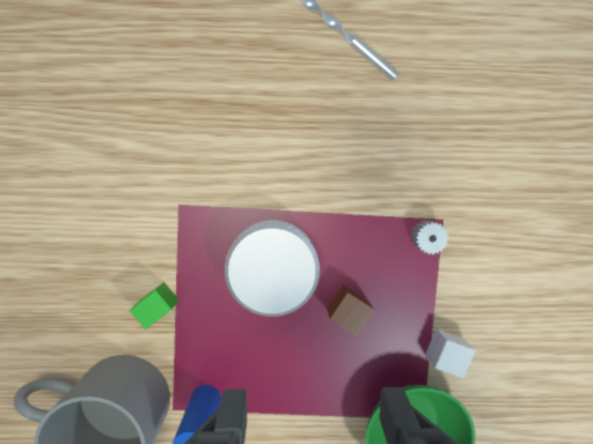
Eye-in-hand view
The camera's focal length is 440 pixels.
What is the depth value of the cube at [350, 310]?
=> 15.7 in
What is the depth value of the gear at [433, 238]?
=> 16.1 in
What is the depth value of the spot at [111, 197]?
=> 16.1 in
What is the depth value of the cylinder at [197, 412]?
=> 15.2 in
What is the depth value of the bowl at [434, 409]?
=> 17.4 in
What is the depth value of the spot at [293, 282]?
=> 15.3 in
